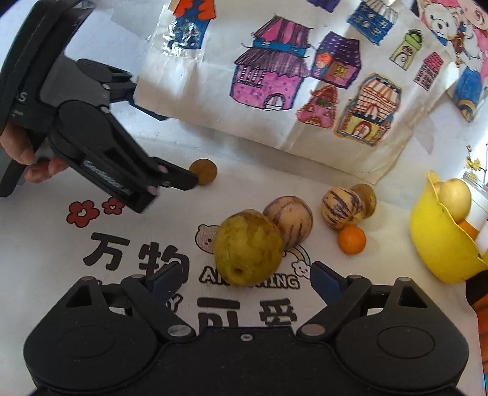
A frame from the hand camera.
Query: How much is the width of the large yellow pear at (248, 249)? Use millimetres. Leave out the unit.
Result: 49
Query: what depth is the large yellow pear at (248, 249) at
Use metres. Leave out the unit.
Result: 0.141
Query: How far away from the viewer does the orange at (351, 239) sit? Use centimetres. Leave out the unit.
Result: 22.9
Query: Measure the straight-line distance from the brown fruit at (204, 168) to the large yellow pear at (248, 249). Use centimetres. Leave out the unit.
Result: 11.8
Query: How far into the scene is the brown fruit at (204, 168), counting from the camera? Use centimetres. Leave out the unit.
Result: 22.7
